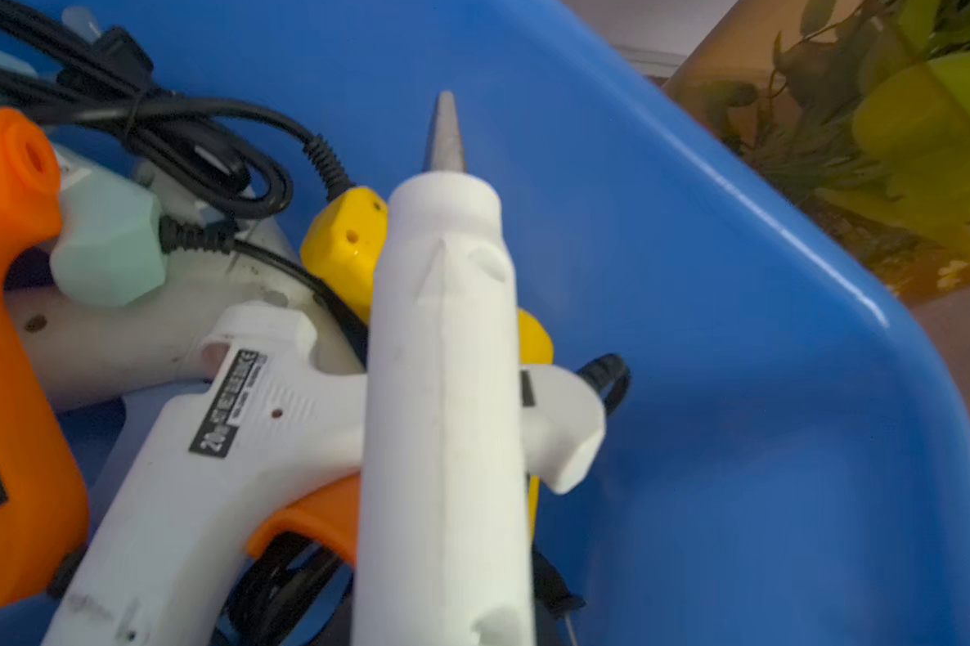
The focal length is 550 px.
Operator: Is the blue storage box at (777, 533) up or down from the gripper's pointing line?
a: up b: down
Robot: b
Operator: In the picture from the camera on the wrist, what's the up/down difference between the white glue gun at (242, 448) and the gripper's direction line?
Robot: 0.5 centimetres up
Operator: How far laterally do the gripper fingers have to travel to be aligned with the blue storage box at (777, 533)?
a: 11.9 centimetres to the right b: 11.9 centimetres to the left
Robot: a
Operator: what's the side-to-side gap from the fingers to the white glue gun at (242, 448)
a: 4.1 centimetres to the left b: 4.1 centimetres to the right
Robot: a
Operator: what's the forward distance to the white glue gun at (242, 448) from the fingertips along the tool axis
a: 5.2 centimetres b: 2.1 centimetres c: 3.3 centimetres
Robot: c
